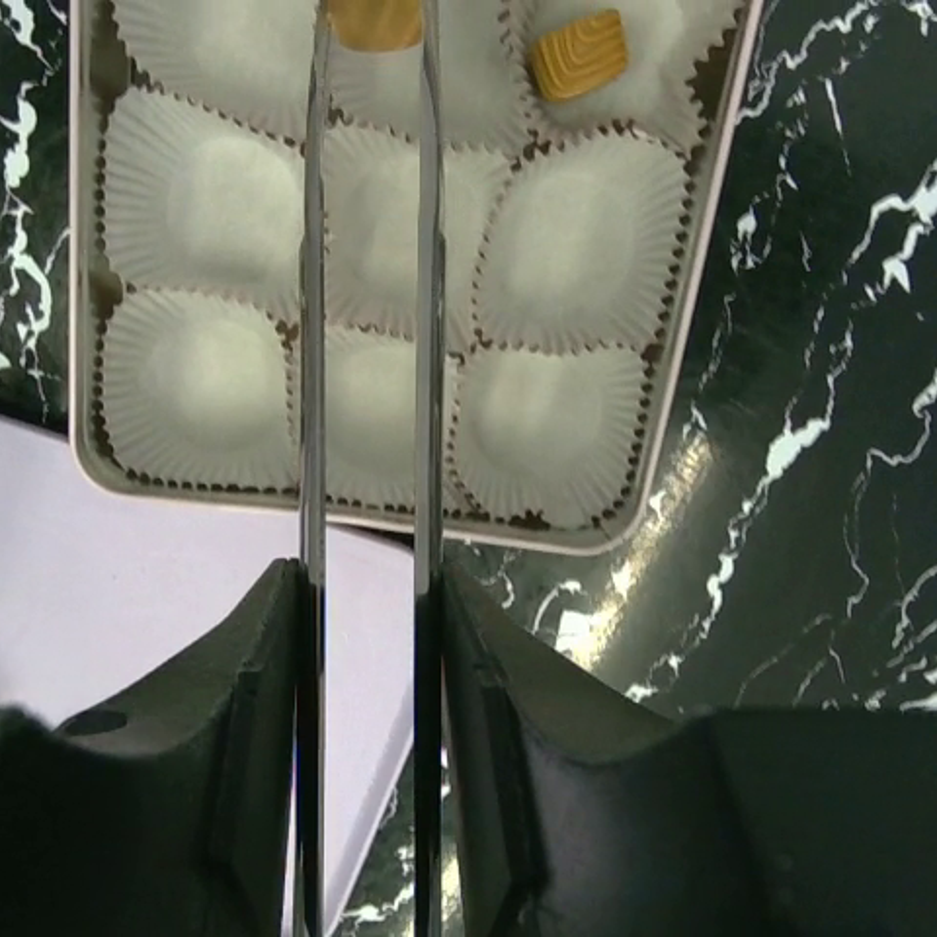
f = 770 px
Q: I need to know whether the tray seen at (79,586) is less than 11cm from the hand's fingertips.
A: no
